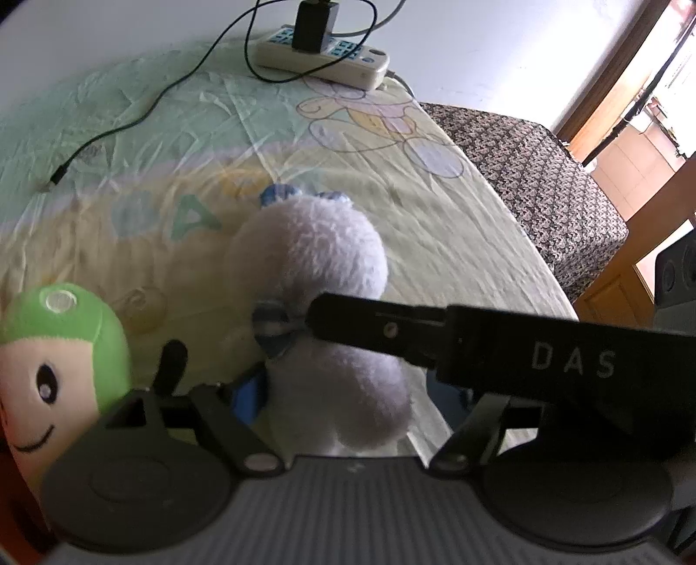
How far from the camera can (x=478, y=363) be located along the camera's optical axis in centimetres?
7.1

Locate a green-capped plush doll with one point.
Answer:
(57,347)

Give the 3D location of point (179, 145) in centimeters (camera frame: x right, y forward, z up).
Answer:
(-14.9, 22.2, 12.1)

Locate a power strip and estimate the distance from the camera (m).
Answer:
(322,57), 0.302 m

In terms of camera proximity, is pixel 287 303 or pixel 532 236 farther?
pixel 532 236

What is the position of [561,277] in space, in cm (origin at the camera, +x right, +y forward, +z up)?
(47.9, 66.0, 3.2)

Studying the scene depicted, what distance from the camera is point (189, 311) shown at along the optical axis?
0.533 ft

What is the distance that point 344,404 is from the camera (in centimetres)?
11.4

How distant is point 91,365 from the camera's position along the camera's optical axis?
82mm

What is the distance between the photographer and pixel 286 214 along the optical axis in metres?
0.132

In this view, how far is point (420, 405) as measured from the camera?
172 mm

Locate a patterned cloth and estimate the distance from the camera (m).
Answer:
(522, 173), 0.611 m

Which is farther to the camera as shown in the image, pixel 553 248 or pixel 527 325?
pixel 553 248

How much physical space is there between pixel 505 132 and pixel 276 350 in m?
0.829

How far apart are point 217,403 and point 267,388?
4.2 centimetres

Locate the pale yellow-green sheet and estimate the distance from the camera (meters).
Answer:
(435, 208), 0.258 meters

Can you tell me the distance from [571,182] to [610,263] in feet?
1.847

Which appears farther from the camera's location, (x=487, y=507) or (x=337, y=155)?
(x=337, y=155)

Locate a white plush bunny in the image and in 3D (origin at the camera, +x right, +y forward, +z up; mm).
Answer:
[304,270], at (-21, 125, 8)

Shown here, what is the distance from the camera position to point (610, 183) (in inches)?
68.06

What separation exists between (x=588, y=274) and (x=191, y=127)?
0.990 metres

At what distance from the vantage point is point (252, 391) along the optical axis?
4.51 inches
